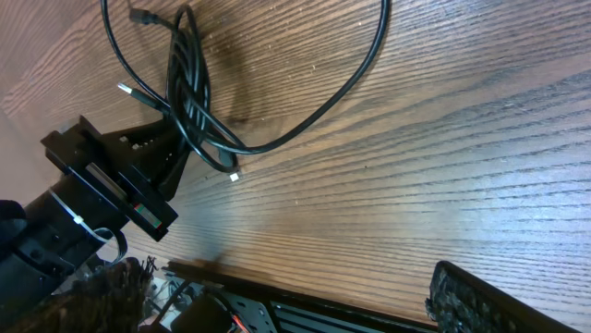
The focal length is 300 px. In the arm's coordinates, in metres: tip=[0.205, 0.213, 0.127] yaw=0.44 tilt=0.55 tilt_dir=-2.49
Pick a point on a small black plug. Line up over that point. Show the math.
Small black plug: at (140, 17)
Going straight down, the gripper lands at: (401, 126)
Offset right in the picture: about -0.246 m
Offset up in the picture: about 0.055 m
Picture right, in the arm's axes = (cos(yaw), sin(yaw)) = (cos(0.44), sin(0.44)) = (0.905, 0.426)
Picture up, in the arm's axes = (-sin(yaw), cos(yaw)) = (-0.426, 0.905)
Move = offset right * picture right + offset up * picture up = -0.246 * (0.905, 0.426) + 0.055 * (-0.426, 0.905) = (-0.246, -0.055) m
New position = tip + move = (0.205, 0.213) + (-0.246, -0.055) = (-0.041, 0.158) m
Length of the move = sqrt((-0.246)^2 + (-0.055)^2) = 0.252 m
Lined up to begin with (within 0.02 m)? 0.252 >= 0.02, so no
